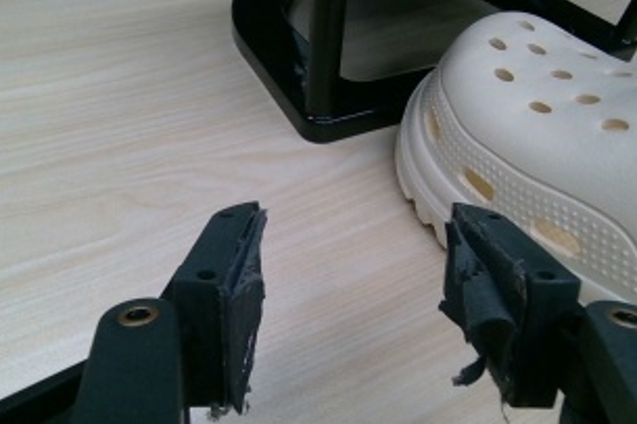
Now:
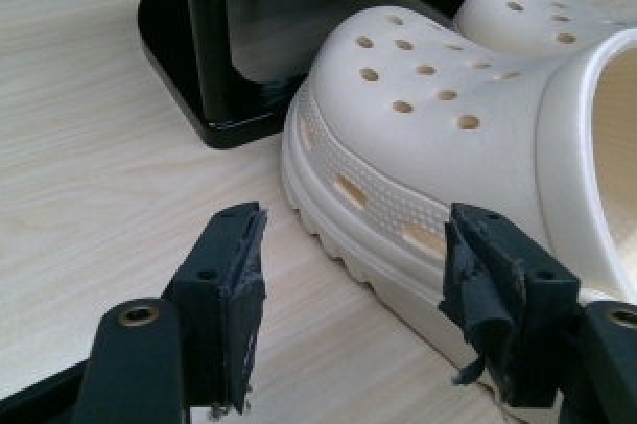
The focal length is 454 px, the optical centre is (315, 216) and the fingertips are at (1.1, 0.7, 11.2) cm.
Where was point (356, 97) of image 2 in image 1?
[490, 94]
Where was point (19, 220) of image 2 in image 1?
[132, 196]
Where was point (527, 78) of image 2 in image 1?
out of view
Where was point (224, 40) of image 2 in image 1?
[338, 37]
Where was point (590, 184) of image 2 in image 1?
out of view
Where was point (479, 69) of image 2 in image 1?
[620, 77]
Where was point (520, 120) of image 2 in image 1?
out of view
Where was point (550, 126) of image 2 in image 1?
out of view
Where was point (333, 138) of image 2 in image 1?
[463, 132]
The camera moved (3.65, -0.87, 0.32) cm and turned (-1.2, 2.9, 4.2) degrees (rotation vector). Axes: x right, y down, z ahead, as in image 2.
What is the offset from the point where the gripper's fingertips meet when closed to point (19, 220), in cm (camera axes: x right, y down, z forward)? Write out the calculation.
Same point in image 1: (132, 196)
Lens distortion: small
With the camera's turn undone = (132, 196) rotated by (1.2, -2.9, -4.2) degrees = (103, 201)
Disparity in x = 103 - 19 = 84 px
Pixels from centre = 103 - 315 = -212 px
Depth = (focal length × move right - pixels from centre × move ahead) / disparity = (454 × 3.65 - (-212) × 0.32) / 84 = (1657.1 - (-67.84)) / 84 = 1724.94 / 84 = 20.5 cm
Right of the camera ≈ -13.5 cm
Down from the camera ≈ 0.2 cm
Offset = (right, down, depth) - fingertips = (-13.5, 0.2, 20.5) - (1.1, 0.7, 11.2) = (-14.6, -0.5, 9.3) cm
Between the fingers? no
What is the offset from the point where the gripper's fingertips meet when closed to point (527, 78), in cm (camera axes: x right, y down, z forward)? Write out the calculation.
Same point in image 1: out of view, so can't triangulate
Depth ≈ 14.4 cm
Right of the camera = (x - centre x) × depth / focal length = (527 - 315) × 14.4 / 454 = 6.7 cm
Down from the camera = (y - centre y) × depth / focal length = (78 - 216) × 14.4 / 454 = -4.4 cm
Offset = (right, down, depth) - fingertips = (6.7, -4.4, 14.4) - (1.1, 0.7, 11.2) = (5.6, -5.1, 3.2) cm
Between the fingers? no
